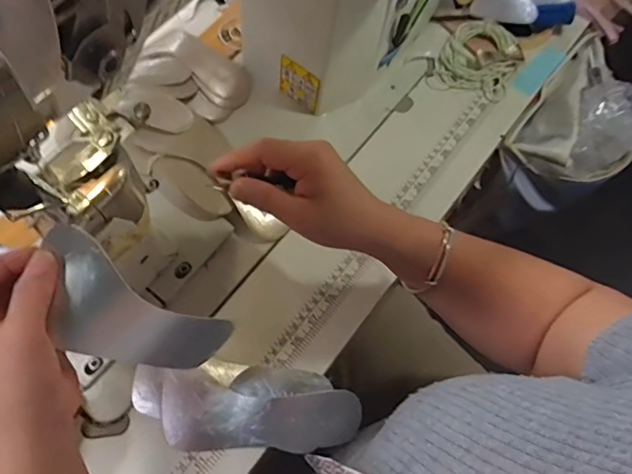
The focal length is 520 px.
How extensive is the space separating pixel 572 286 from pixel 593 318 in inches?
1.25

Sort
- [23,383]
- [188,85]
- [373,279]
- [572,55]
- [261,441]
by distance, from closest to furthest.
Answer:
1. [23,383]
2. [261,441]
3. [373,279]
4. [188,85]
5. [572,55]

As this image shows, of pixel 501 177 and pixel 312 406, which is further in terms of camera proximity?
pixel 501 177

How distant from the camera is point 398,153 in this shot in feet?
1.893

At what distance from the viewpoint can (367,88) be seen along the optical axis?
565 mm

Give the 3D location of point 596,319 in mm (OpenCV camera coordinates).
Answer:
(207, 61, 393)

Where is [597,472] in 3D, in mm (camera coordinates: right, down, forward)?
(125, 105, 238)

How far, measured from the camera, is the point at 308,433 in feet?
1.428

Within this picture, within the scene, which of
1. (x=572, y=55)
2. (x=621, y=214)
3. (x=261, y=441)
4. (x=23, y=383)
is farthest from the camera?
(x=621, y=214)

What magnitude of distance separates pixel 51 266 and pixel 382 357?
42.4 centimetres

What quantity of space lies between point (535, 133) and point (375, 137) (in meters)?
0.167

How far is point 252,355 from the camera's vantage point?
1.513 feet

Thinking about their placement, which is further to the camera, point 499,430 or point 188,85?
point 188,85

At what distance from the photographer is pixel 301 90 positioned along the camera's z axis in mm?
543

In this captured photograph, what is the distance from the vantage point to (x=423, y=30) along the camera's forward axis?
0.620 m

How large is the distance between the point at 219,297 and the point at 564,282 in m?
0.296

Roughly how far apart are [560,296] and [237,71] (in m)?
0.395

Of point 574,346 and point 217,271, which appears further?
point 217,271

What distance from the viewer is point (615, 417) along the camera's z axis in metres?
0.256

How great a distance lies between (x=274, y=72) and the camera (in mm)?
555

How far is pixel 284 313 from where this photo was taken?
480 millimetres

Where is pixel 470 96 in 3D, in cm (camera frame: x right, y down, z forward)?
(17.1, -15.6, 58.2)

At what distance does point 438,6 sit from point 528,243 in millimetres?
980
